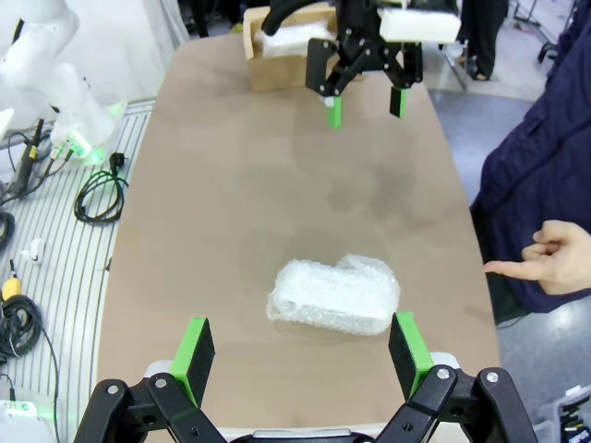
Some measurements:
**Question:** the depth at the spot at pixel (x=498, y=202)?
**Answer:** Roughly 57.5 cm

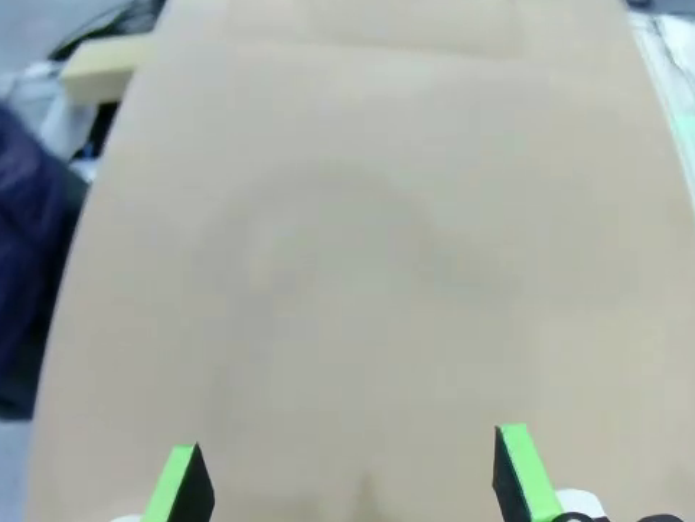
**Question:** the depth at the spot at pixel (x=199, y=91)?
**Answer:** Roughly 49.6 cm

